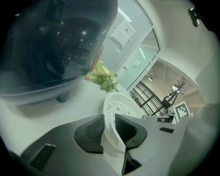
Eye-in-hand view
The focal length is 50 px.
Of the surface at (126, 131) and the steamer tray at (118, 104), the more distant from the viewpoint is the steamer tray at (118, 104).
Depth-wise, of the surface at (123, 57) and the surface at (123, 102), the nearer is the surface at (123, 102).
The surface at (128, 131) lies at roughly 67 millimeters from the camera.
